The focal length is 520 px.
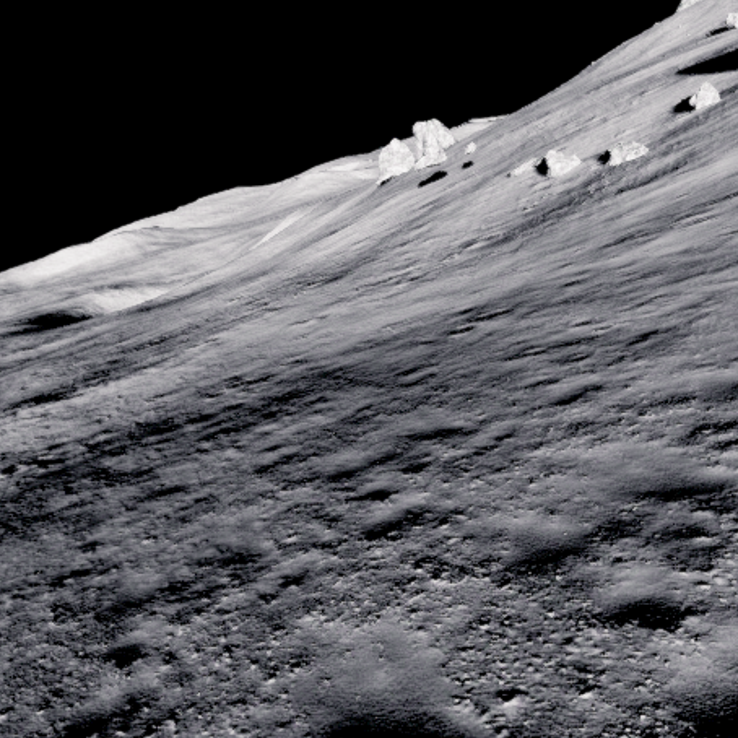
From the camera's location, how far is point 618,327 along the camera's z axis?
11452 millimetres

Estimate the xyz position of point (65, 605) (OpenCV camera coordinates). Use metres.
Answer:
(-4.77, 3.71, 7.42)

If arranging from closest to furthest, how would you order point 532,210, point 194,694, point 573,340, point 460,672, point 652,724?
point 652,724
point 460,672
point 194,694
point 573,340
point 532,210

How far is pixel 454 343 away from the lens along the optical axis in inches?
565

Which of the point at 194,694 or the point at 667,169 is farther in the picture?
the point at 667,169

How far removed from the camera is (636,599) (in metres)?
4.79

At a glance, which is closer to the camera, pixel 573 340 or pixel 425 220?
pixel 573 340

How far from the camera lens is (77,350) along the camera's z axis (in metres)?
53.3

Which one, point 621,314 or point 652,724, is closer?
point 652,724

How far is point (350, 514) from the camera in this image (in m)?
7.66

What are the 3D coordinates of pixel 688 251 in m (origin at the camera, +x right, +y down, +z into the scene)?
(7.96, -2.86, 14.32)

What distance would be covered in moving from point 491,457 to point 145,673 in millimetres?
5565

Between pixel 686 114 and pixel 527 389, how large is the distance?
88.5ft

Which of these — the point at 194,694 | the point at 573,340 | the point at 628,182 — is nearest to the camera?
the point at 194,694

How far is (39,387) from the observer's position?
35.9m

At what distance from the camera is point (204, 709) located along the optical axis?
481 centimetres

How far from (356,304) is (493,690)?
21937 mm

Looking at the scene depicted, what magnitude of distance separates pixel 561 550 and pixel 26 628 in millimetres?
7661

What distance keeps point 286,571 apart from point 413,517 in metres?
1.88

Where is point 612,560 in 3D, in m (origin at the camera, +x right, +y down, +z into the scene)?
(2.44, 1.96, 5.33)

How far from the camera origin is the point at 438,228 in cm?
3541

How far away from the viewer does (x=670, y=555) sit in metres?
5.19

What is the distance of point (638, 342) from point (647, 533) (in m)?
5.71
